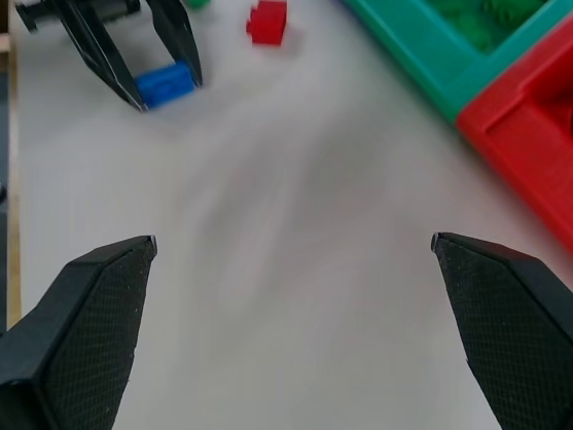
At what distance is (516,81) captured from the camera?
0.591 ft

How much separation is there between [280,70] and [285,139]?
0.060m

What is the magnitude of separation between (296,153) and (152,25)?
14.6 centimetres

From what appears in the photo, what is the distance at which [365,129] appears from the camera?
23.0cm

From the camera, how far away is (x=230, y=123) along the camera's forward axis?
0.229m

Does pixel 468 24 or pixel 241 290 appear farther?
pixel 468 24

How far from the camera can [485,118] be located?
0.187 meters

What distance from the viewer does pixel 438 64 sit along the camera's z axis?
207 mm

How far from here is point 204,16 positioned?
11.14 inches

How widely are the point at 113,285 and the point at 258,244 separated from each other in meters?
0.115

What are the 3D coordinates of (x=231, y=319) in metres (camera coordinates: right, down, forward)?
(-0.023, 0.043, 0.168)

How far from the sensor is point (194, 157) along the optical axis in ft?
0.704

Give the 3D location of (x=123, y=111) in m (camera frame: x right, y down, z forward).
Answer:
(-0.092, -0.058, 0.227)

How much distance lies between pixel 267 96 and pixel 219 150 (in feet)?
0.167

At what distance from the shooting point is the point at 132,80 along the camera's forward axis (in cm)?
21.6

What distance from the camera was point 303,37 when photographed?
10.91 inches

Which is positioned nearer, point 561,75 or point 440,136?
point 561,75

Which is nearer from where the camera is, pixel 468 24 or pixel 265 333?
pixel 265 333

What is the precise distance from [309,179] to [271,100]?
0.207 feet

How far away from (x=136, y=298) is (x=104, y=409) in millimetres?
24

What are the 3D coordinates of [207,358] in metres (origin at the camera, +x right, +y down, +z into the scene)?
(-0.031, 0.056, 0.159)
